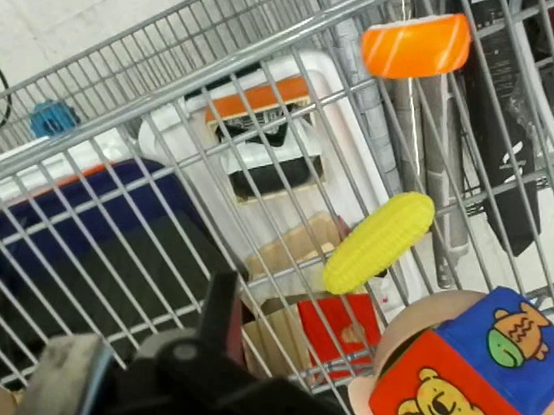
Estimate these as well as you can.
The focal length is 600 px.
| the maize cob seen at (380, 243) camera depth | 383 millimetres |
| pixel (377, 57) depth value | 327 millimetres |
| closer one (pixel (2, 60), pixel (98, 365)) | pixel (98, 365) |
